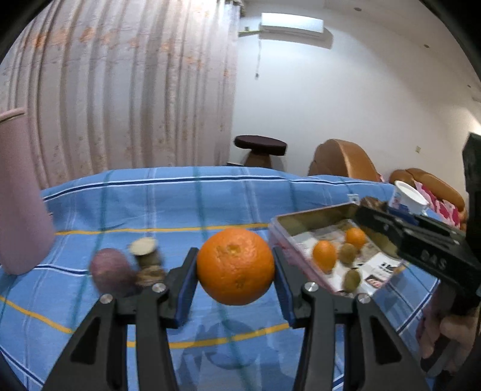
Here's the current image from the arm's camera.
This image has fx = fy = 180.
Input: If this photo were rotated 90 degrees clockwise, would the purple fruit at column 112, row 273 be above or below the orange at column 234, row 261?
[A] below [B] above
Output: [B]
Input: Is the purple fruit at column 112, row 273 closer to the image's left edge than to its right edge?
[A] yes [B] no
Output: [A]
